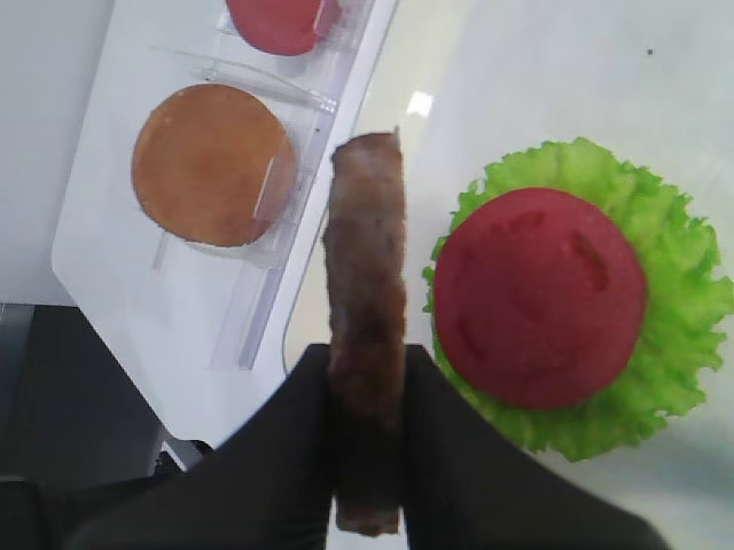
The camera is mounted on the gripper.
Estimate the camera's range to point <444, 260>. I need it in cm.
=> 23.6 cm
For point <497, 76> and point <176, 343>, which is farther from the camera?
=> point <176, 343>
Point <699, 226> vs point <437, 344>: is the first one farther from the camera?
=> no
